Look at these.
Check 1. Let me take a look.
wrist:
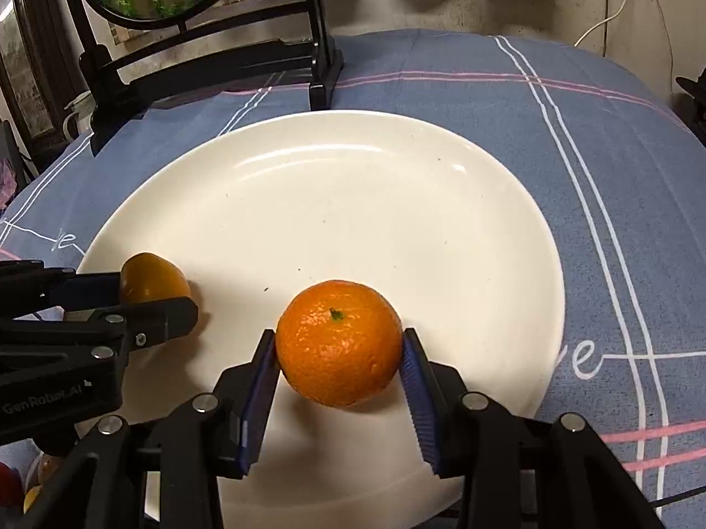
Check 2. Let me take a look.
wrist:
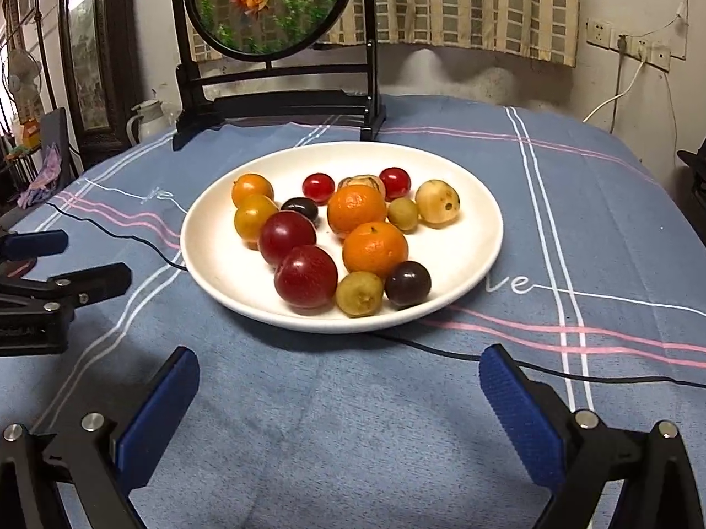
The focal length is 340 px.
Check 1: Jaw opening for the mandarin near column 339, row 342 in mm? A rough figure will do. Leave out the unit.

42

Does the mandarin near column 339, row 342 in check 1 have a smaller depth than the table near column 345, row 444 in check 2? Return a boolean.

True

